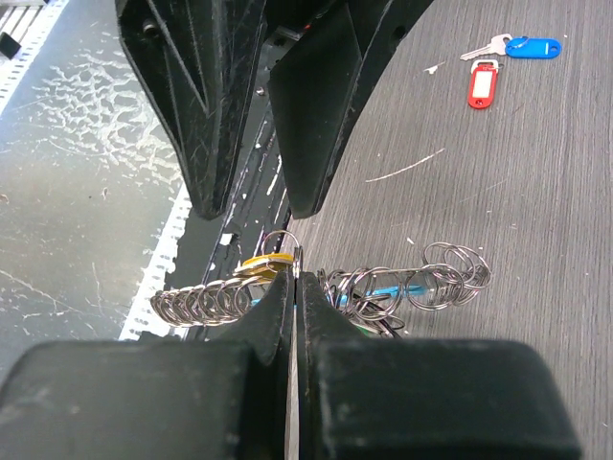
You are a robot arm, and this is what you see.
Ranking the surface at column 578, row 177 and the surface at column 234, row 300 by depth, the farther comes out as the surface at column 578, row 177.
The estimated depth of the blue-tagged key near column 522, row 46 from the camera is 370 millimetres.
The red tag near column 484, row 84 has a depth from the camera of 363 millimetres.
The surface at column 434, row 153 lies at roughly 356 millimetres from the camera.
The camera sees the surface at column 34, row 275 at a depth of 412 millimetres.
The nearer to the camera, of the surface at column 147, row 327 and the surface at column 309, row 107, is the surface at column 309, row 107.
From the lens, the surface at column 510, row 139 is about 343 millimetres away.
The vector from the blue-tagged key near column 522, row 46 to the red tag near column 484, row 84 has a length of 59 millimetres.
